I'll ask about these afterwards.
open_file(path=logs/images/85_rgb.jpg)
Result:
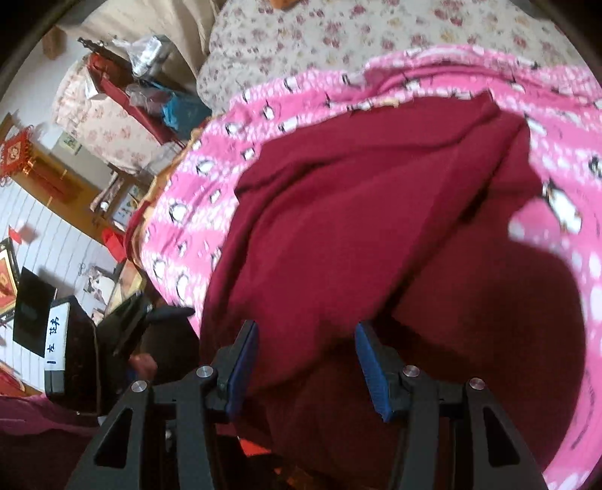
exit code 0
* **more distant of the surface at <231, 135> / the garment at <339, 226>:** the surface at <231, 135>
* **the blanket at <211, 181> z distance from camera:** 0.516 metres
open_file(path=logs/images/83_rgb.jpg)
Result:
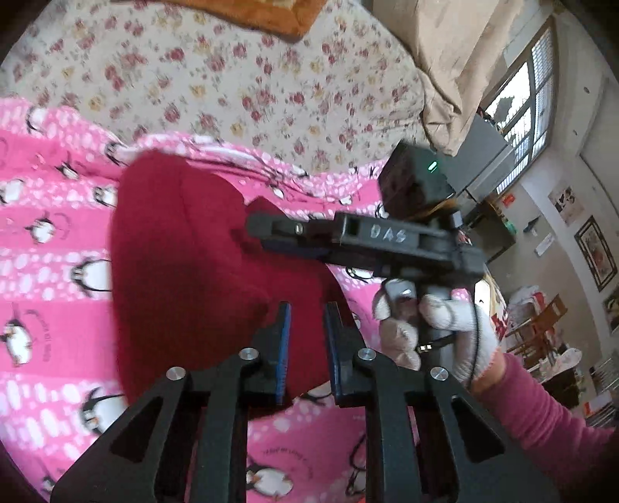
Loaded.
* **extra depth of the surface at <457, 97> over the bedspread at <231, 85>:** 0.321 metres
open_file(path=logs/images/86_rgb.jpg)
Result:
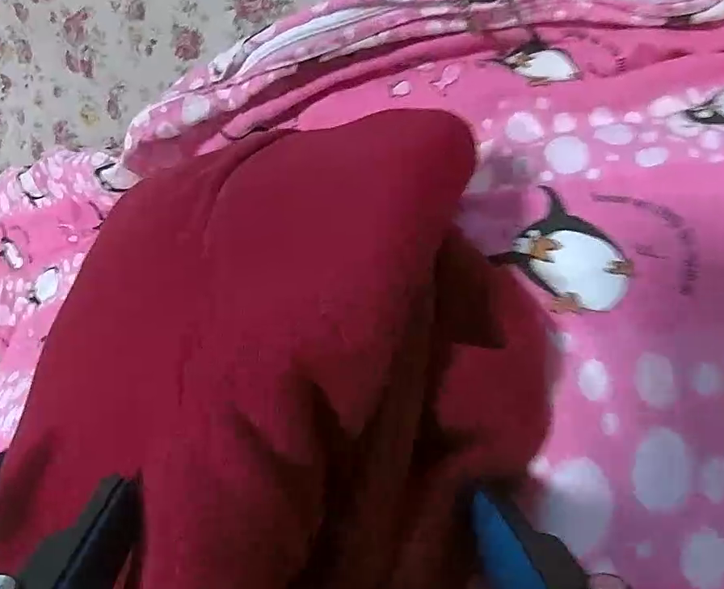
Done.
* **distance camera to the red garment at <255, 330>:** 0.101 metres
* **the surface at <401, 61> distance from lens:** 0.246 metres
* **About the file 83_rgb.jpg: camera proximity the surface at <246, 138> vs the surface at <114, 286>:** the surface at <114, 286>
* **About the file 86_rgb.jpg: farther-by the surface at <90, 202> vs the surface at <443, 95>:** 0.165 metres
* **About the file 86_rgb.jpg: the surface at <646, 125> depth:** 0.176 metres
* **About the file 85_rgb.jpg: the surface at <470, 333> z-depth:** 0.092 metres
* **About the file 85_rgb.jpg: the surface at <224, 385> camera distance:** 0.068 metres
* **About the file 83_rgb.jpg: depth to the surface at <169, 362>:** 0.149 metres
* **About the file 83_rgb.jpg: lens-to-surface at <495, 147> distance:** 0.815 metres
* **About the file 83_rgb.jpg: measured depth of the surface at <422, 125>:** 0.687 metres
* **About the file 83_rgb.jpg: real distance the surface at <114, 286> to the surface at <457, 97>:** 1.115 metres
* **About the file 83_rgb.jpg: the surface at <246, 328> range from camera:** 0.207 metres
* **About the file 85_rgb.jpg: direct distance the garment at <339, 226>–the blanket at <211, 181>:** 0.471 metres
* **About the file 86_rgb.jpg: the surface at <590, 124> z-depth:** 0.191 metres
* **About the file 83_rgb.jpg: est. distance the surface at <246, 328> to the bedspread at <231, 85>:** 0.387 metres
